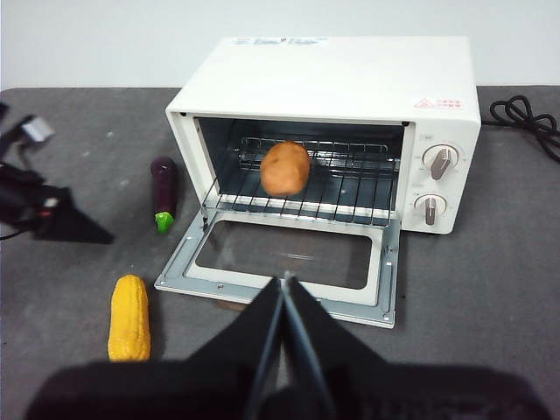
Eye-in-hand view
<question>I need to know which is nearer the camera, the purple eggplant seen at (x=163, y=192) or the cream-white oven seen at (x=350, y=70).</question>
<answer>cream-white oven</answer>
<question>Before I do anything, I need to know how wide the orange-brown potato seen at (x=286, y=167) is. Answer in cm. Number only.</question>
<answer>6.5</answer>
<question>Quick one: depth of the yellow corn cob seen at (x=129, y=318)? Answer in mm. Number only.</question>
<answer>470</answer>
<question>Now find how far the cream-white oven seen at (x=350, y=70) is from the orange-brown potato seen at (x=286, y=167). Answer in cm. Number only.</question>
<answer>14.9</answer>
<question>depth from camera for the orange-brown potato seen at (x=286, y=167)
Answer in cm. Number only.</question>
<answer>49.4</answer>
